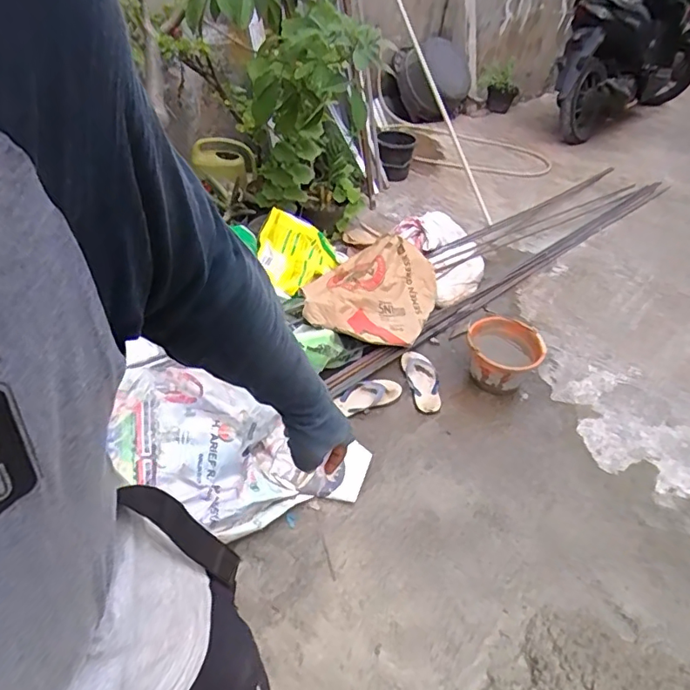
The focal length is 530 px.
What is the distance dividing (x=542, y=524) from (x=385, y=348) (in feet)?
2.243

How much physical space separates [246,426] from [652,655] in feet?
3.355

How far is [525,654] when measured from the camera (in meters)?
1.113

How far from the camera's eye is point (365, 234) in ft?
7.459

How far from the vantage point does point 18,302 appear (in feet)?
0.620

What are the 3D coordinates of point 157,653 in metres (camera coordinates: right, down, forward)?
(-0.166, 0.273, 0.465)

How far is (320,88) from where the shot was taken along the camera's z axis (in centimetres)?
141.3

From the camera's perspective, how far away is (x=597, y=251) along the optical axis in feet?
7.633

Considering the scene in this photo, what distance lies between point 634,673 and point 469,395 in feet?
2.659

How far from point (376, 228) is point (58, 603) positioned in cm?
215.2

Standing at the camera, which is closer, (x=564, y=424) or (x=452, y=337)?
(x=564, y=424)

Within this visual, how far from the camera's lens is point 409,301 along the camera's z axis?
71.52 inches

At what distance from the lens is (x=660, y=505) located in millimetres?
1389

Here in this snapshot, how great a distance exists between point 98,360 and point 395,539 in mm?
1192

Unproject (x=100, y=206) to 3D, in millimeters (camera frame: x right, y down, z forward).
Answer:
(-104, -59, 223)

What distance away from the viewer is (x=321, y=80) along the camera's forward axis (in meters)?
1.400

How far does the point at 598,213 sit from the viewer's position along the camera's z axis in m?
2.507

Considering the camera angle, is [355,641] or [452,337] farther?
[452,337]

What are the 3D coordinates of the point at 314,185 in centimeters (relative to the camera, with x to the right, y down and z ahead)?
(-12.9, -66.9, 220.2)

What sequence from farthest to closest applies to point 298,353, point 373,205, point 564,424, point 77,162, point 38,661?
point 373,205 > point 564,424 > point 298,353 > point 38,661 > point 77,162

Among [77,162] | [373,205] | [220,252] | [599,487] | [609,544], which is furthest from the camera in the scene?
[373,205]

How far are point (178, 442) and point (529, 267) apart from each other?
61.16 inches
